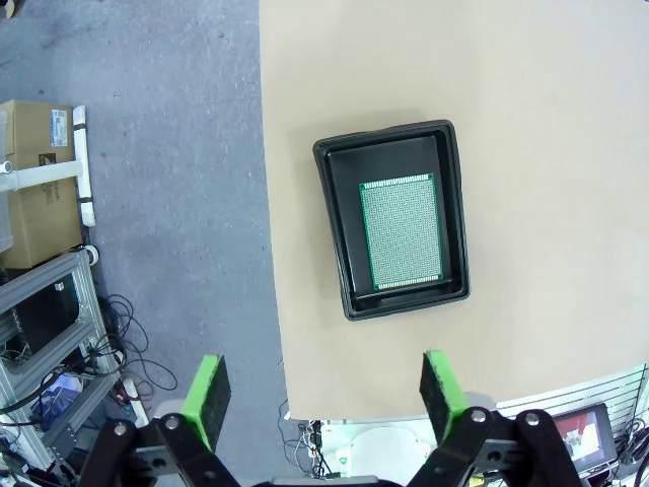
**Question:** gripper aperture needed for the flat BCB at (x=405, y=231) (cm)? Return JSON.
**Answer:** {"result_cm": 8.0}

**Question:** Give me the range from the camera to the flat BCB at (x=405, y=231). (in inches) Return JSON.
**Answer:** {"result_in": 15.2}

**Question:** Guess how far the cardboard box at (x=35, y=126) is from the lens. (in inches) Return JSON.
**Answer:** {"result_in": 38.1}

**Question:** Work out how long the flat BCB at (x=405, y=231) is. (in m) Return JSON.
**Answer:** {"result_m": 0.119}

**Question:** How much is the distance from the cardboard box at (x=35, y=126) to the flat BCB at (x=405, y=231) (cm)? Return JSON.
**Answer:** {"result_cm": 134.0}

